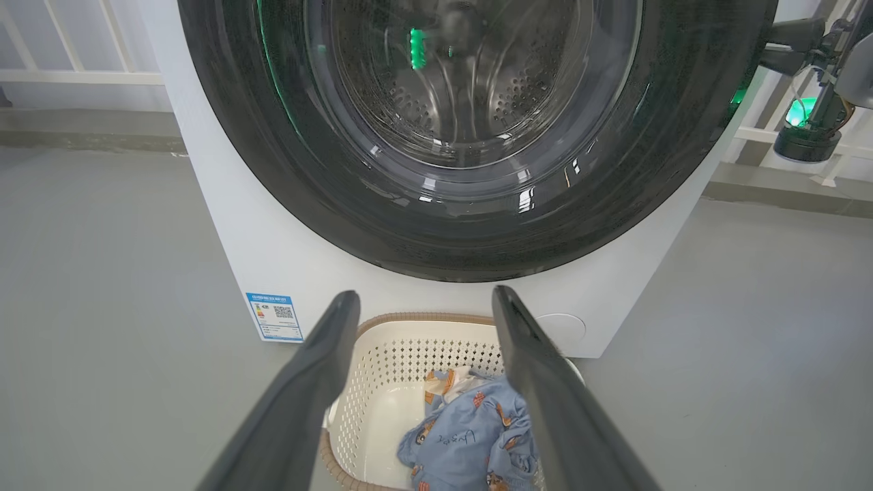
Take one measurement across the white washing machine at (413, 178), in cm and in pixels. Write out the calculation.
True size: about 57.7 cm
Edge pixels: (198, 178), (708, 178)
Size in pixels = 708 - 198 = 510 px
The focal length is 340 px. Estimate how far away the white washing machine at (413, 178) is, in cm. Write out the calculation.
Depth = focal length * true size / size in pixels = 340 * 57.7 / 510 = 38.5 cm
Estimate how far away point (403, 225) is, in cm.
37.9
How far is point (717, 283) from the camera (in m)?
0.804
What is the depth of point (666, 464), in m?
0.458
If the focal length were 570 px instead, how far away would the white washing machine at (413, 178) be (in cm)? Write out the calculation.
Depth = focal length * true size / size in pixels = 570 * 57.7 / 510 = 64.5 cm
